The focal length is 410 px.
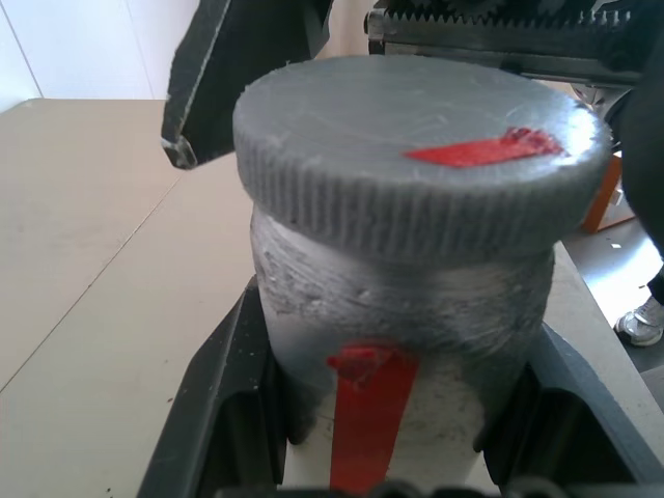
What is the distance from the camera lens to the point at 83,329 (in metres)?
0.274

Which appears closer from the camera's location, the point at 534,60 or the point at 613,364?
the point at 534,60

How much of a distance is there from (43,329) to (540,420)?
12.37 inches

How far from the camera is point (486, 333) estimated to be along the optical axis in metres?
0.054

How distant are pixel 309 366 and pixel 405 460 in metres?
0.024

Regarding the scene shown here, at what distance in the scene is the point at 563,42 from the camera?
2.87 inches

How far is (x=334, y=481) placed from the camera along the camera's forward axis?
0.069 m

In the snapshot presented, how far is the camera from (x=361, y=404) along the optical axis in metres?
0.057

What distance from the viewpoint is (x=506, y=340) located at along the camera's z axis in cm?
5.6

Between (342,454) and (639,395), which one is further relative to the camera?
(639,395)

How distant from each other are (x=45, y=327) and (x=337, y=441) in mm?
293

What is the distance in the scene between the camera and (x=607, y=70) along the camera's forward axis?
2.82 inches

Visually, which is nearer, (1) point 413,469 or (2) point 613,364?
(1) point 413,469

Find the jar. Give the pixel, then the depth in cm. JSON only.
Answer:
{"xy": [399, 342], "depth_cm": 5.3}

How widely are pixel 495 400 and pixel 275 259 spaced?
0.131 ft

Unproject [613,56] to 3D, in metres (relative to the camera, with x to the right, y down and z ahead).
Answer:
(0.048, -0.033, 0.069)

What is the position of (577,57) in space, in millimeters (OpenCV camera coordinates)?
(44, -35, 73)

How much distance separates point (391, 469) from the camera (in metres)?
0.066
